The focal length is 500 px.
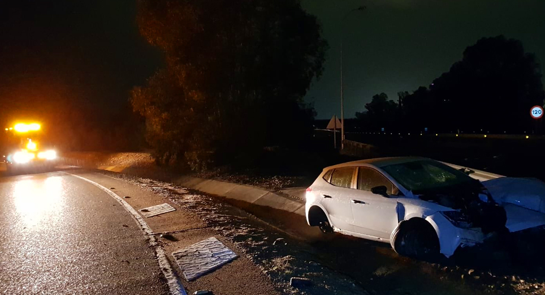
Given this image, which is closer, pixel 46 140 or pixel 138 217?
pixel 138 217

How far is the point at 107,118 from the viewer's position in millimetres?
66304

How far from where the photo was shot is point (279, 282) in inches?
255

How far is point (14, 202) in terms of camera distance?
15.6 meters

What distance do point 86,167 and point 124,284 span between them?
31387 mm

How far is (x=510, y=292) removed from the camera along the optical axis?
5.96 m

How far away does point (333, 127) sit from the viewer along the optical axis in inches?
1093

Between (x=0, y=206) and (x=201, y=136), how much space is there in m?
9.55

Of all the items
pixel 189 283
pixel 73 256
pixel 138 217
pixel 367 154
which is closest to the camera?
pixel 189 283

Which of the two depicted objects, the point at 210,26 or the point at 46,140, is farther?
the point at 46,140

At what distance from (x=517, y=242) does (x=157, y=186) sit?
14.8 meters

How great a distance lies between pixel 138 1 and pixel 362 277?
19.2 meters

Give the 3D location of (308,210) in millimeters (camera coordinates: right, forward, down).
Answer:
(693, 9604, 1213)

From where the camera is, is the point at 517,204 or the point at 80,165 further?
the point at 80,165

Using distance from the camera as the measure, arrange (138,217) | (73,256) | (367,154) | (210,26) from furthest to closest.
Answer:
(367,154) > (210,26) > (138,217) > (73,256)

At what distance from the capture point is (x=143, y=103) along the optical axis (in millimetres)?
24496

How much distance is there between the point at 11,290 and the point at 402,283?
5255 mm

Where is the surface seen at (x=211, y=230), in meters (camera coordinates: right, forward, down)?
(-1.25, 10.10, 1.68)

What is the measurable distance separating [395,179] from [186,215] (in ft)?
19.9

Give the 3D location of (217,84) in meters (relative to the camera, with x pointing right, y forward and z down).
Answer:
(-2.40, 21.82, -2.76)

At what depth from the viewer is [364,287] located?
22.1 feet

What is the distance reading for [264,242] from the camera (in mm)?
8917

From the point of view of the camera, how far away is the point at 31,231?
1060cm
